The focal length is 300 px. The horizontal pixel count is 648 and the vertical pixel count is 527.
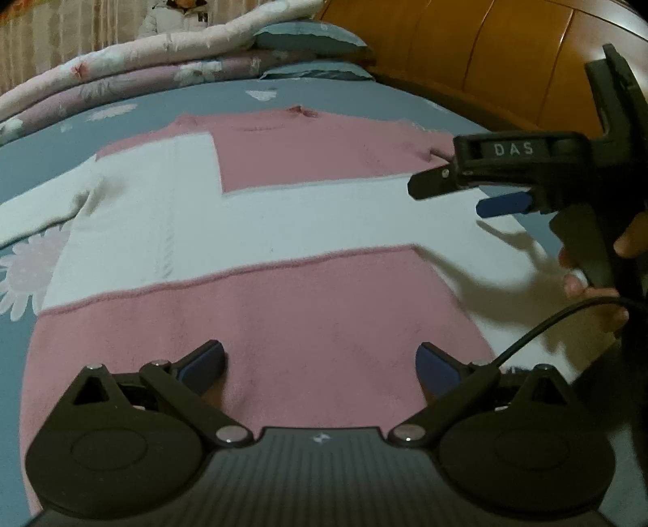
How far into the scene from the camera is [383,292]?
0.632 ft

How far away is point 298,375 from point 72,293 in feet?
0.551

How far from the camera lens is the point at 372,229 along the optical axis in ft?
0.787

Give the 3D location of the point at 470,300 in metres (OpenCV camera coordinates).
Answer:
(0.106, 0.019, 0.195)

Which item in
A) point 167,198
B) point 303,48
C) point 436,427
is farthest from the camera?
point 303,48

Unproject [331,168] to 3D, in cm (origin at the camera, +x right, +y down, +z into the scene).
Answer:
(1.1, -11.3, 31.3)

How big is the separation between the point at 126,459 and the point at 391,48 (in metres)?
1.232

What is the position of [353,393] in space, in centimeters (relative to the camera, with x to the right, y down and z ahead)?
(1.6, 5.9, 14.1)

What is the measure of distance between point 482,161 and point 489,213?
0.488 feet

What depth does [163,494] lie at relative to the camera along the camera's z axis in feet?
0.125

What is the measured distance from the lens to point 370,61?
97.5 cm

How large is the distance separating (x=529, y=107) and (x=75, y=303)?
87.1 centimetres

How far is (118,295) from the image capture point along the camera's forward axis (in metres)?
0.164

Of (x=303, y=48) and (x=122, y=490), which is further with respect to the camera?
(x=303, y=48)

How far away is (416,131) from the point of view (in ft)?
1.500

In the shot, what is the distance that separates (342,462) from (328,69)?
45.17 inches

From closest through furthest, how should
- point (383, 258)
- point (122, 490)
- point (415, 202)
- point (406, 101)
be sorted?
point (122, 490) → point (383, 258) → point (415, 202) → point (406, 101)

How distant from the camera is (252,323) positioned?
164mm

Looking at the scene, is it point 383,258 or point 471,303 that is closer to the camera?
point 471,303

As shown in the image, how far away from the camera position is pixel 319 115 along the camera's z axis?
1.525ft

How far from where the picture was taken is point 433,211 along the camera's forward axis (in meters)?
0.271

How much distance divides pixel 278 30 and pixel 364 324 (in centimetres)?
102.5

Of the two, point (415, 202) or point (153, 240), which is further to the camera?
point (415, 202)
